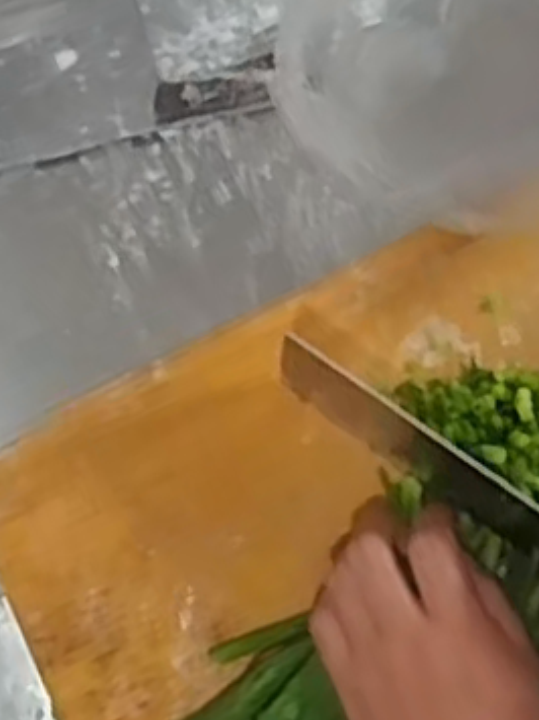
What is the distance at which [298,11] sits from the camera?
0.592 metres

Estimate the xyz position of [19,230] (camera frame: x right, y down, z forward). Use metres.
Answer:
(-0.140, -0.073, 0.654)

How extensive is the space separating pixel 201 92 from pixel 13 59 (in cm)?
11.4

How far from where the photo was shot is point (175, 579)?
604 mm

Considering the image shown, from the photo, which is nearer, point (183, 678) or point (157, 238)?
point (183, 678)

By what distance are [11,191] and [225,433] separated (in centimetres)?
18.5

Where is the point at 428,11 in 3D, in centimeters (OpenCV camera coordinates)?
(9.2, -20.1, 65.6)

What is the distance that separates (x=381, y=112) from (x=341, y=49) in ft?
0.155

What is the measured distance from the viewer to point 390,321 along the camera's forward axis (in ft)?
2.117

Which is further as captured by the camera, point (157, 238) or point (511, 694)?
point (157, 238)

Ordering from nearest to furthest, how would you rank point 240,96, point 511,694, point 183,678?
point 511,694 < point 183,678 < point 240,96

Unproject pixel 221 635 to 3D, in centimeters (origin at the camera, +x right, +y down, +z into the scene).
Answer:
(-2.3, 13.4, 60.3)

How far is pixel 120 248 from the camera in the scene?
2.167 feet

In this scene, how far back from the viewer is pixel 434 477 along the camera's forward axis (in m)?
0.601

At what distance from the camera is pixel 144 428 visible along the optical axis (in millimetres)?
611

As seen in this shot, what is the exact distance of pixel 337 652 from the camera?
56.4 cm

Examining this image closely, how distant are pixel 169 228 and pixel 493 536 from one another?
0.244m

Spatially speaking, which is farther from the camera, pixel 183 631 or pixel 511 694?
pixel 183 631

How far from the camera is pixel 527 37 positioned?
0.683 metres

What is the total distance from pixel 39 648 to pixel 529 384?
27.9cm

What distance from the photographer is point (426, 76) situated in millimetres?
680

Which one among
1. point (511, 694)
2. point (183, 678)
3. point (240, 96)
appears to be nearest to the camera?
point (511, 694)

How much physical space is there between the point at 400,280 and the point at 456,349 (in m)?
0.049
